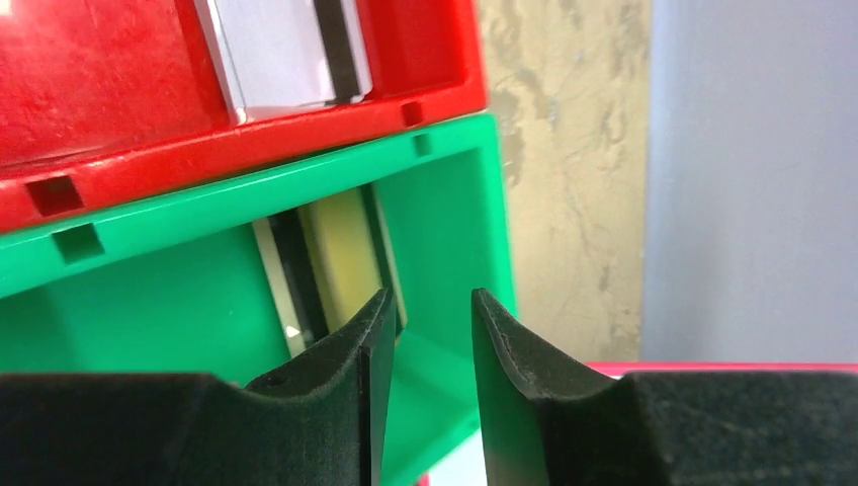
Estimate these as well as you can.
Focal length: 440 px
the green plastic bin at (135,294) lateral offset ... 0.108 m to the left
